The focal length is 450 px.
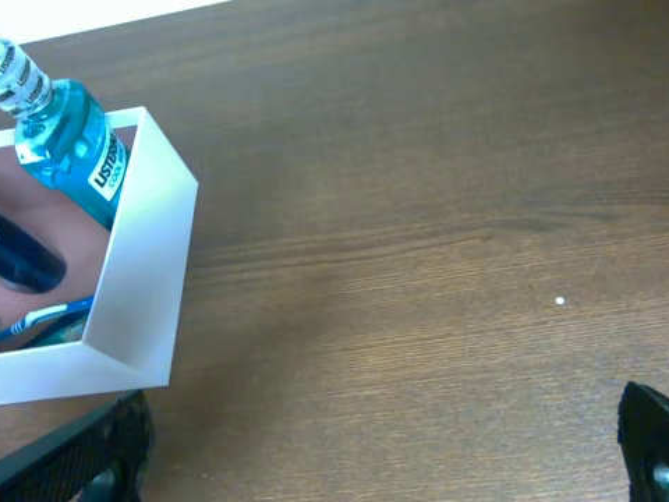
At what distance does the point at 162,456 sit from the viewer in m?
0.309

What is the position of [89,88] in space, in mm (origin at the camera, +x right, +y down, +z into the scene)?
(-285, -190, 548)

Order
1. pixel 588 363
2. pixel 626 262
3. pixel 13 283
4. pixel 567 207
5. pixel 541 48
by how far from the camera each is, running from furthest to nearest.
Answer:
pixel 541 48
pixel 13 283
pixel 567 207
pixel 626 262
pixel 588 363

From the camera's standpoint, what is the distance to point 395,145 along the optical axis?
409mm

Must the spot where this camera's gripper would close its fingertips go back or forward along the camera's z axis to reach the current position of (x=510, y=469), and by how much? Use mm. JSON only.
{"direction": "forward", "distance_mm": 166}

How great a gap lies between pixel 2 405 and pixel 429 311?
1.065ft

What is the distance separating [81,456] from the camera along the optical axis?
0.075 meters

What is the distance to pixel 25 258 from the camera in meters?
0.369

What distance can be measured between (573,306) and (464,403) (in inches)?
4.06

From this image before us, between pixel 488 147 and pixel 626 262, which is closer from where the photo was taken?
pixel 626 262

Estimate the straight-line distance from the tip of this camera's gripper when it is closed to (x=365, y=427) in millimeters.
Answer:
212

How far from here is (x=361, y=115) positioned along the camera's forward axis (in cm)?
43.8

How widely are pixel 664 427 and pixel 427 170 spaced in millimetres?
331

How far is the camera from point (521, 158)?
374 mm

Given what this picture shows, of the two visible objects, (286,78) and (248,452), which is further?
(286,78)

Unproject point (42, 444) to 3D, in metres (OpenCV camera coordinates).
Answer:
(-0.045, 0.030, 0.073)

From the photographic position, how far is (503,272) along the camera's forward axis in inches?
12.79

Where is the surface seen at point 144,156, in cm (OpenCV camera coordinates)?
(-13.7, -6.8, 33.7)

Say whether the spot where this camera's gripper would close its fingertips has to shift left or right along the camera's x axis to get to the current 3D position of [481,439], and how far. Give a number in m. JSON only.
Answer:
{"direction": "right", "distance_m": 0.084}

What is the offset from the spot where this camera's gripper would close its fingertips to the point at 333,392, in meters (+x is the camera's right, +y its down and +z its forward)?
(-0.007, 0.061, 0.212)

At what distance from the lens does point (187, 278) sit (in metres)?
0.379

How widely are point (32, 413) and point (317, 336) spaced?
0.707 ft

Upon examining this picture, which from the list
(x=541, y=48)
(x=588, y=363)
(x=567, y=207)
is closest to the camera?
(x=588, y=363)

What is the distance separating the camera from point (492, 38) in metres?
0.460

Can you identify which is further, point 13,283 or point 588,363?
point 13,283

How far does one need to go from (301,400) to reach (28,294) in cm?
26.2

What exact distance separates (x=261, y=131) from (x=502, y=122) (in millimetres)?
230
